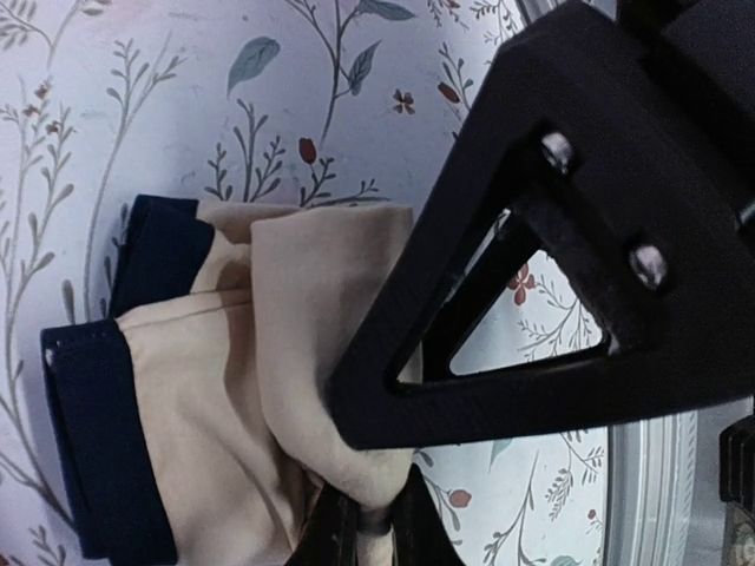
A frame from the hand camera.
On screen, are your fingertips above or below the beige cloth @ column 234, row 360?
below
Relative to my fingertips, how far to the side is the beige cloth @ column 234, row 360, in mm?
33 left
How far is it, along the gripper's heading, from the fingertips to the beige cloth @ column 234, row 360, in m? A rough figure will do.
0.01
